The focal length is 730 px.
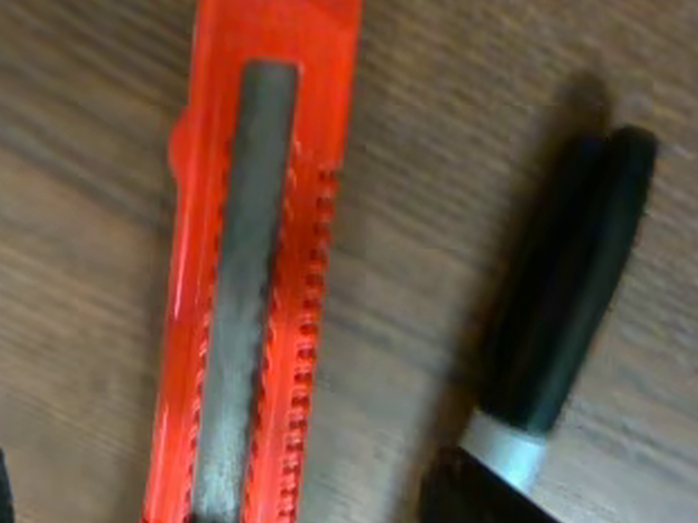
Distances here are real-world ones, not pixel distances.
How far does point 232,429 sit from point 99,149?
0.051 meters

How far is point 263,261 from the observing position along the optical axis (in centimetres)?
11.3

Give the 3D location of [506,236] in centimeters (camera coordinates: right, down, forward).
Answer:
(2.6, -0.4, 13.1)

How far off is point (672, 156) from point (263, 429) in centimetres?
8.3

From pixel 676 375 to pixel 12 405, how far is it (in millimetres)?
119

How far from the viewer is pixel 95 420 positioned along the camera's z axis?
0.126 m

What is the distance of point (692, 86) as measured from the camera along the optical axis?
0.132 meters

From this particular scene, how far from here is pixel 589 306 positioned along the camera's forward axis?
12.3cm

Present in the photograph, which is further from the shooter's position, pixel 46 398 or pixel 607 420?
pixel 607 420

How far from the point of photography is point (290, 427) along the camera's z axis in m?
0.121

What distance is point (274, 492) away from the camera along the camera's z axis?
0.122 metres

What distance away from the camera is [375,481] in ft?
0.451

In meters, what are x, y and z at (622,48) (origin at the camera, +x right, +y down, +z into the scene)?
(0.045, -0.036, 0.128)

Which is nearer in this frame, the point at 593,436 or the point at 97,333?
the point at 97,333

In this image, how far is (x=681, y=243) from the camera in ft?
0.452

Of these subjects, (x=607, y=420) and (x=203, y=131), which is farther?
(x=607, y=420)

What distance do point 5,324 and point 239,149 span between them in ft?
0.170

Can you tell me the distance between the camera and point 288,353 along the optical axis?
118 millimetres

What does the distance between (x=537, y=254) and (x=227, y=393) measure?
56 millimetres

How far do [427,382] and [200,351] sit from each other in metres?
0.043

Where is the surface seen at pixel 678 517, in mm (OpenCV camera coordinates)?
(60, 48, 150)
